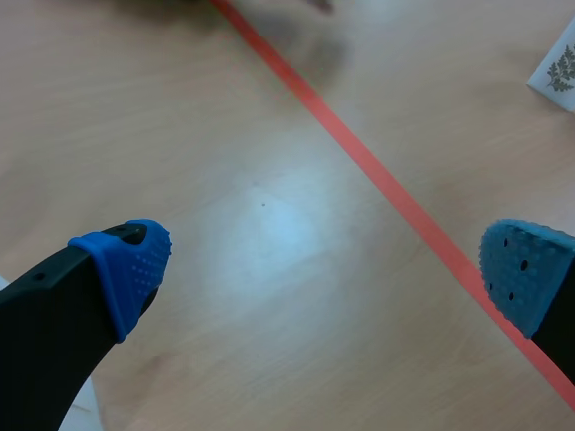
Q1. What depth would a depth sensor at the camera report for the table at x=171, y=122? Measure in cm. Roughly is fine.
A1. Looks like 33 centimeters.

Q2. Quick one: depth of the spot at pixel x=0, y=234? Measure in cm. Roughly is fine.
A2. Around 26 centimeters.

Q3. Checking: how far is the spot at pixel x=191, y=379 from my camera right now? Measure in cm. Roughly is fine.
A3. About 22 centimeters.

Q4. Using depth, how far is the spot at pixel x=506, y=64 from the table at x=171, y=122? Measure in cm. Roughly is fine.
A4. 36 centimeters or so.

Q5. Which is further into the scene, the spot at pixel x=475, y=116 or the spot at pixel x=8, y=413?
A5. the spot at pixel x=475, y=116

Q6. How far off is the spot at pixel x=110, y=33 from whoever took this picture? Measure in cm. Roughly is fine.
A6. Roughly 38 centimeters.

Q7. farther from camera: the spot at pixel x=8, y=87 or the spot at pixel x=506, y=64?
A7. The spot at pixel x=506, y=64 is the more distant one.

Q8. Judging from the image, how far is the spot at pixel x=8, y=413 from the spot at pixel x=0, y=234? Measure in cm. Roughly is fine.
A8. ~24 centimeters

